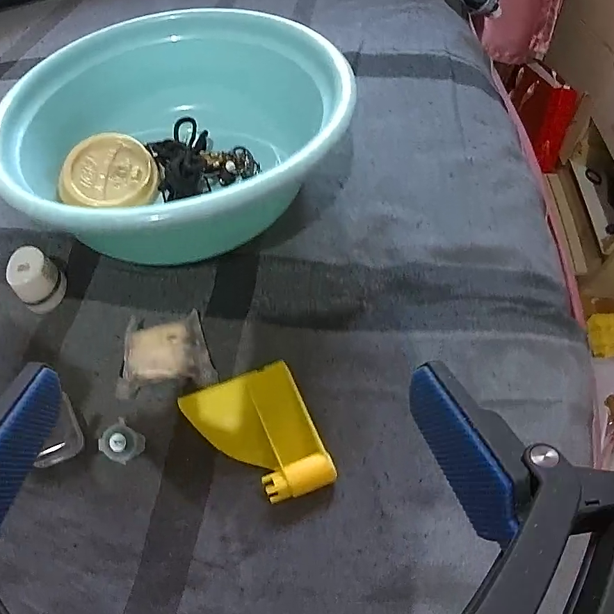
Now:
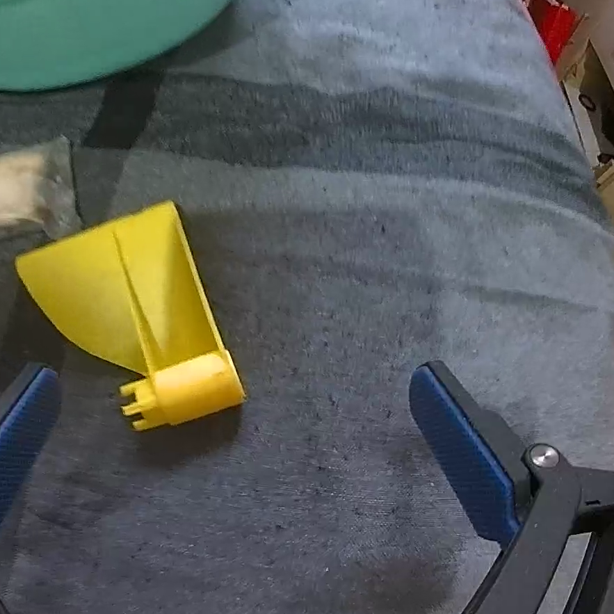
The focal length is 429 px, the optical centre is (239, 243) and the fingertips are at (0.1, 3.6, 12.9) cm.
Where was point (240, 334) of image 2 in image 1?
[330, 440]
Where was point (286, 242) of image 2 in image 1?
[354, 382]
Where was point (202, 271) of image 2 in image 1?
[307, 403]
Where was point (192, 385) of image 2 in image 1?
[308, 472]
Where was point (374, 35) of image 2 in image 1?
[405, 212]
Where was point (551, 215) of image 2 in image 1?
[527, 341]
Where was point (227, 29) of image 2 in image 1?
[299, 212]
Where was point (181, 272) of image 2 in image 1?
[293, 405]
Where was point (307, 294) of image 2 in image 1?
[368, 413]
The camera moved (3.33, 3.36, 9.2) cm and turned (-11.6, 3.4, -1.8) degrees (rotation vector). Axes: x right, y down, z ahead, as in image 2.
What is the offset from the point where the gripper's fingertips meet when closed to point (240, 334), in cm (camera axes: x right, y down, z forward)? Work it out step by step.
In image 1: (330, 440)
Lens distortion: too large to triangulate
Depth ≈ 14.0 cm
Right of the camera = (x − centre x) × depth ÷ focal length = (240 − 239) × 14.0 ÷ 429 = 0.0 cm
Down from the camera = (y − centre y) × depth ÷ focal length = (334 − 243) × 14.0 ÷ 429 = 3.0 cm
From the fingertips = (right, down, depth) − fingertips = (0.0, 3.0, 14.0) − (0.1, 3.6, 12.9) = (-0.1, -0.6, 1.1) cm
Between the fingers? maybe
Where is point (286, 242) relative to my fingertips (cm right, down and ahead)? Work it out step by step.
In image 1: (354, 382)
Lens distortion: too large to triangulate
Depth ≈ 15.4 cm
Right of the camera = (x − centre x) × depth ÷ focal length = (286 − 239) × 15.4 ÷ 429 = 1.7 cm
Down from the camera = (y − centre y) × depth ÷ focal length = (242 − 243) × 15.4 ÷ 429 = 0.0 cm
From the fingertips = (right, down, depth) − fingertips = (1.7, 0.0, 15.4) − (0.1, 3.6, 12.9) = (1.6, -3.6, 2.5) cm
Between the fingers? no
